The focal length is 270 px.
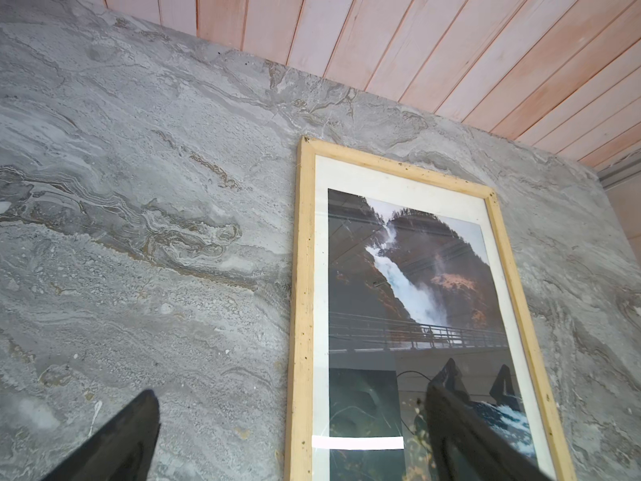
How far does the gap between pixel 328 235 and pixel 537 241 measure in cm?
39.9

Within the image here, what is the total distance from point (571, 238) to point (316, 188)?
0.505m

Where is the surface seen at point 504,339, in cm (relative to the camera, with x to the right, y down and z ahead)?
(24.4, 12.5, 38.9)

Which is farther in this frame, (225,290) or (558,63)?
(558,63)

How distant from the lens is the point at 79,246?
23.4cm

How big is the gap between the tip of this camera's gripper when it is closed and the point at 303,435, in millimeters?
195

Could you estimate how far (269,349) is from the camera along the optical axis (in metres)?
0.270

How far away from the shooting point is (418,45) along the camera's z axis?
17.30 inches

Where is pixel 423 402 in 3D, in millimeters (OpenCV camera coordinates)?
(113, 171, 313)

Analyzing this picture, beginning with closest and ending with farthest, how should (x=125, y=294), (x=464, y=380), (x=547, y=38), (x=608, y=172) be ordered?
(x=125, y=294)
(x=464, y=380)
(x=547, y=38)
(x=608, y=172)

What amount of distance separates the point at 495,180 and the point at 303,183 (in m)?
0.390

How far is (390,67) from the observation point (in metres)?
0.463

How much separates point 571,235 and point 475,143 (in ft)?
0.766

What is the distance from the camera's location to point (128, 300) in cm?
23.4

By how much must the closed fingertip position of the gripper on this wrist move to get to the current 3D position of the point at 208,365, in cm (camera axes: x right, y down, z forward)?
(-9.5, 5.7, 15.0)

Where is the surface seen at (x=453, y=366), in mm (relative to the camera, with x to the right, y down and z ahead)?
(159, 144, 344)

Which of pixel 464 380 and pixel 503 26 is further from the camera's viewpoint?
pixel 503 26

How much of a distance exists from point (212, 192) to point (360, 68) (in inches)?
12.65

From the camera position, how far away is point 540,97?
0.534 meters

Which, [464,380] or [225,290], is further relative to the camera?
[464,380]

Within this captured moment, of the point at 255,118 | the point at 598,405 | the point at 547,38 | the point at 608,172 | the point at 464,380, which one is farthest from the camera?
the point at 608,172

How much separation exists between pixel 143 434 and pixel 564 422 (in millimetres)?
503

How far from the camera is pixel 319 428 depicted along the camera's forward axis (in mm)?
260

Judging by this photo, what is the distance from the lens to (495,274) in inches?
16.50

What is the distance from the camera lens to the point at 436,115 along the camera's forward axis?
54.5 cm

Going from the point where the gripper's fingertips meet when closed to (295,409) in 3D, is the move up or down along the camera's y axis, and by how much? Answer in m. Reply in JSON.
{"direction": "down", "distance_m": 0.097}

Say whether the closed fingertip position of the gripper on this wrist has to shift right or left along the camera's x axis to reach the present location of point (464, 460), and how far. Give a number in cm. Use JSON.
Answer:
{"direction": "right", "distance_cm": 5.1}
